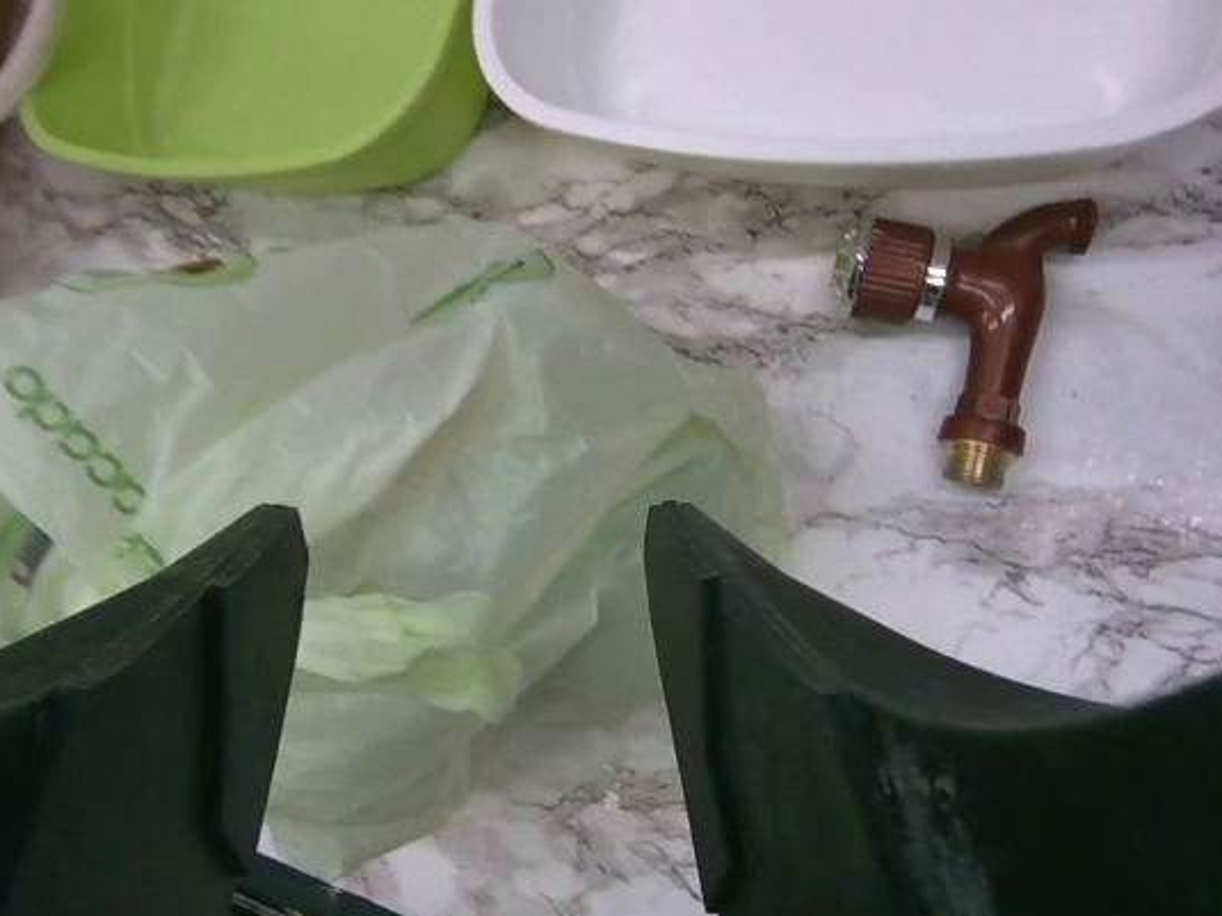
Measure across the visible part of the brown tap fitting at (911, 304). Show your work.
Real size ≈ 7.0 cm
Edges: (835, 279), (1032, 344)
Apparent size = √((1032 − 835)² + (344 − 279)²) = 207 px
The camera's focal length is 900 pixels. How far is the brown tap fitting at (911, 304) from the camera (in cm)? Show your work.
Depth = focal length × real size ÷ apparent size = 900 × 7.0 ÷ 207 = 30.4 cm
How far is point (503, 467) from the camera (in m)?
0.242
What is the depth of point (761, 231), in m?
0.374
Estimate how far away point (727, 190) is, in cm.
38.4
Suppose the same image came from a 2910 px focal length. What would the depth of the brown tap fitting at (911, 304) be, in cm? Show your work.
Depth = focal length × real size ÷ apparent size = 2910 × 7.0 ÷ 207 = 98.4 cm
